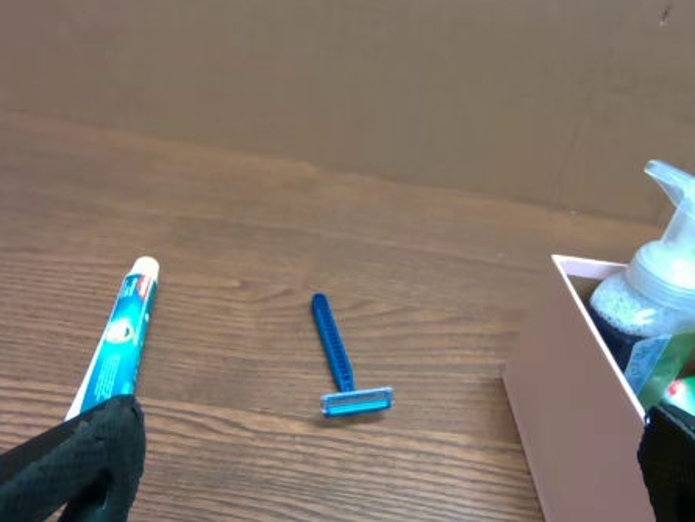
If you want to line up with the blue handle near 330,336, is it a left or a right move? Left.
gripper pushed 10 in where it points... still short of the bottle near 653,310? No.
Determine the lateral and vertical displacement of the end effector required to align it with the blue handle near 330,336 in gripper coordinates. Left 4.6 cm, down 14.0 cm.
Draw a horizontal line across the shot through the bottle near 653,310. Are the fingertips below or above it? Below.
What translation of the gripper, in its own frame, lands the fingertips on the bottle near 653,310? Right 13.7 cm, down 7.9 cm, forward 15.6 cm.
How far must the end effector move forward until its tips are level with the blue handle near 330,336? 21.5 cm.
